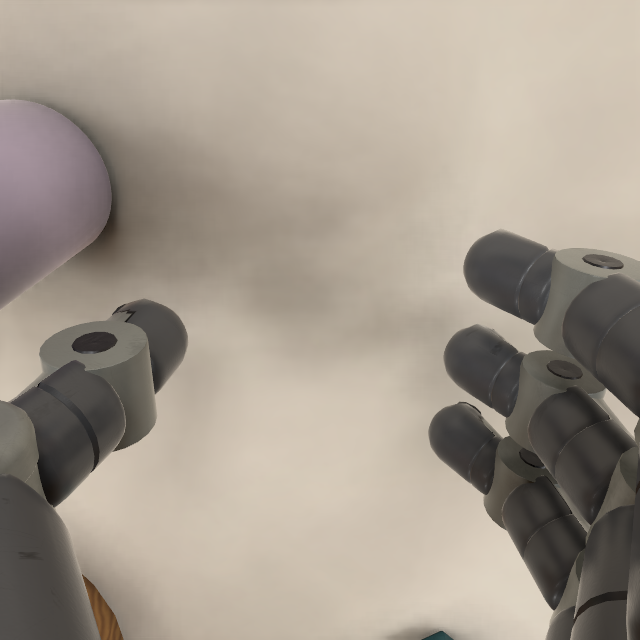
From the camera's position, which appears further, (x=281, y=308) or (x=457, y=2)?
(x=281, y=308)

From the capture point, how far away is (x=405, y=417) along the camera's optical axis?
0.232 meters

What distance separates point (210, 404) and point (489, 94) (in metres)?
0.169

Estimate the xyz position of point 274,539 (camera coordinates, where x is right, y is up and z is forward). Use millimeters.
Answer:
(-25, -119, 273)

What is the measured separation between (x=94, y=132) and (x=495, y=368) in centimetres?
15.7

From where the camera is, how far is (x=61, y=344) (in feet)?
0.418

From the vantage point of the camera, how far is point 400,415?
0.231m

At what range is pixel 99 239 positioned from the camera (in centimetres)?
19.8

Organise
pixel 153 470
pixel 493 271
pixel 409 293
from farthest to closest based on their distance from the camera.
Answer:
pixel 153 470 > pixel 409 293 > pixel 493 271

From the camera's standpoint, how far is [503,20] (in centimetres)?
15.9

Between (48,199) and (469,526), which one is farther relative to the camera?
(469,526)

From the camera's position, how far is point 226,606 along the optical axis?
301mm

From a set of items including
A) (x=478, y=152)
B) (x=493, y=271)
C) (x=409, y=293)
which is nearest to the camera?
(x=493, y=271)

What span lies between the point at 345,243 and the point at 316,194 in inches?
0.86

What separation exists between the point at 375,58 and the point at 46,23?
108 millimetres

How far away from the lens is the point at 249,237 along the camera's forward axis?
19.5 cm

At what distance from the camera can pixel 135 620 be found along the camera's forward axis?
0.311 meters

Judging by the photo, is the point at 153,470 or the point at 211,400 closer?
the point at 211,400

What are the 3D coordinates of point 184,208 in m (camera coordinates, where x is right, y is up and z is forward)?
(-0.051, 0.042, 0.191)

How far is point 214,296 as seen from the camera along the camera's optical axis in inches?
8.15

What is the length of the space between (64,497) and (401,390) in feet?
0.484

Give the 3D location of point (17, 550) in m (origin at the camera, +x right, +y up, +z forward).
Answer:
(-0.045, -0.034, 0.075)

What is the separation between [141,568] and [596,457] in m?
0.267
